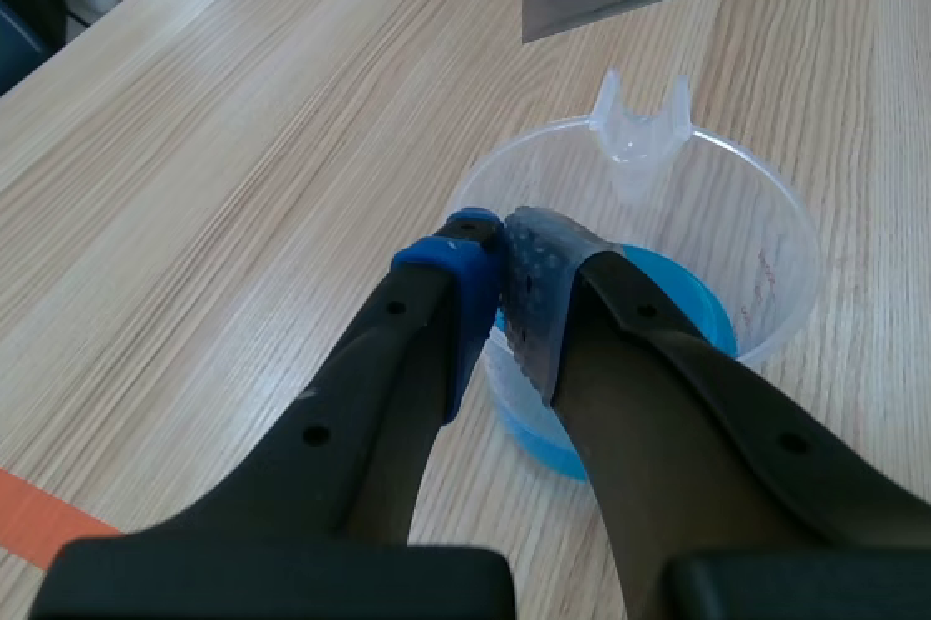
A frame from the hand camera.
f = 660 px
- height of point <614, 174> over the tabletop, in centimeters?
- 6.8 cm
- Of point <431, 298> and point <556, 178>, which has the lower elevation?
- point <556, 178>
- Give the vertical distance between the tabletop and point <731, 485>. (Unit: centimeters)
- 14.2 cm
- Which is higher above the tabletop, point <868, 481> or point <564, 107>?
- point <868, 481>
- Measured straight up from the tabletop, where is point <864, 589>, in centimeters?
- 16.1 cm
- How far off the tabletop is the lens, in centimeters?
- 21.5 cm
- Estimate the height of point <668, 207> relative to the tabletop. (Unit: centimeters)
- 5.8 cm
